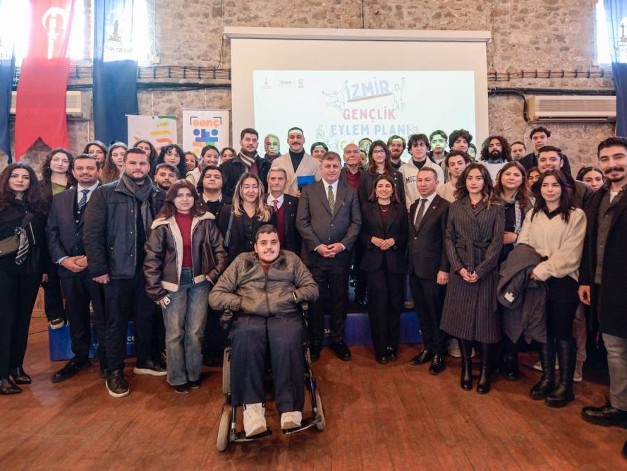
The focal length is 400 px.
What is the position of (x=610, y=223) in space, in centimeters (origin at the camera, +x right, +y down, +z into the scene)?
(162, -7, 213)

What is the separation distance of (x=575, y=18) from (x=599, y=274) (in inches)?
248

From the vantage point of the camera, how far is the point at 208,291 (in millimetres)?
2894

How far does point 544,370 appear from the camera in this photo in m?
2.66

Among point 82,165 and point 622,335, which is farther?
point 82,165

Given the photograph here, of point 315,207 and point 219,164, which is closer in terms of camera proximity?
point 315,207

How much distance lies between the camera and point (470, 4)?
251 inches

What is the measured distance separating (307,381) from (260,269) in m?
0.75

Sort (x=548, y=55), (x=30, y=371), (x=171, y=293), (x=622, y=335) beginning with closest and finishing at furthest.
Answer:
(x=622, y=335), (x=171, y=293), (x=30, y=371), (x=548, y=55)

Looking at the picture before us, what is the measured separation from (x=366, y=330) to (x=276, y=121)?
12.0ft

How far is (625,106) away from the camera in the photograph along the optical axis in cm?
642

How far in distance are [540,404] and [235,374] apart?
1960 mm

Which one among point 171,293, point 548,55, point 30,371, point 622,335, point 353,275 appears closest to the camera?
point 622,335

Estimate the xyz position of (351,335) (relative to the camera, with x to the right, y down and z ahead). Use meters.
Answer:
(0.35, 0.91, 3.68)

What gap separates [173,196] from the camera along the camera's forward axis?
9.24 feet

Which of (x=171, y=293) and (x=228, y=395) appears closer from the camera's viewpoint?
(x=228, y=395)

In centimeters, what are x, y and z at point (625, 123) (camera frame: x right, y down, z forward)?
(512, -183, 640)

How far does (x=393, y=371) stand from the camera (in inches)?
122

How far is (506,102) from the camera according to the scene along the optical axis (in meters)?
6.49

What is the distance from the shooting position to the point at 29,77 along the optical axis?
6182mm

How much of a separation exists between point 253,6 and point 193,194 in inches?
187

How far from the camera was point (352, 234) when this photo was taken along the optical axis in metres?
3.30

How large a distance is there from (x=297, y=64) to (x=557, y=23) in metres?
4.36
